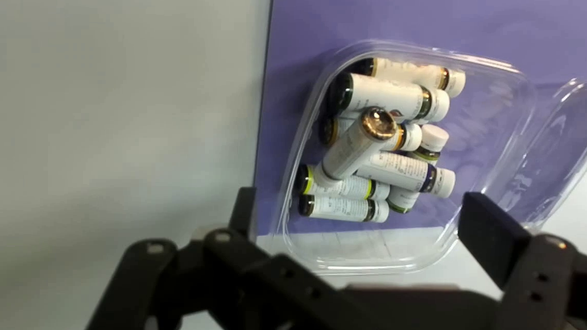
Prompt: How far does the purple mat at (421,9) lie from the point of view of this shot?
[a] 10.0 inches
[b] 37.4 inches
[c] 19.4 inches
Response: [a]

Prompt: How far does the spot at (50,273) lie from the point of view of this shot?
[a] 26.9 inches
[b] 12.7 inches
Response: [b]

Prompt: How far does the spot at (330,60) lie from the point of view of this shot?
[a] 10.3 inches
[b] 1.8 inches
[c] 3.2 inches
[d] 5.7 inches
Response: [a]

